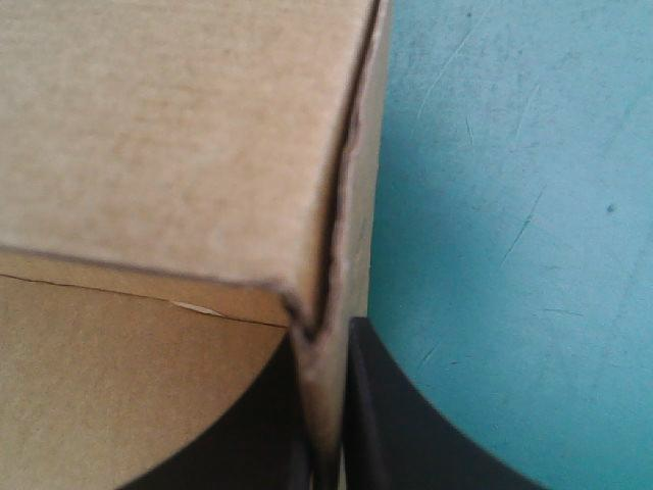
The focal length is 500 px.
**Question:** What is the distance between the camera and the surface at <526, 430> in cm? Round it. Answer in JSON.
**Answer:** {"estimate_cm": 26}

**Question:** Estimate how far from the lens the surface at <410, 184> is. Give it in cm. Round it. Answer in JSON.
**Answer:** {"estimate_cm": 26}

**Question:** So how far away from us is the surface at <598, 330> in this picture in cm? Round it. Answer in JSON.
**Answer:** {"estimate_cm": 24}

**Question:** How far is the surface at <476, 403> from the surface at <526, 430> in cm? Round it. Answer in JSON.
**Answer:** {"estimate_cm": 3}

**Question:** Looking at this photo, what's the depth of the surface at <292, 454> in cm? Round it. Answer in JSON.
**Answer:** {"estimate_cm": 7}

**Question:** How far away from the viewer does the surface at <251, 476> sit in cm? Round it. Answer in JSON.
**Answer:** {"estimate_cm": 6}

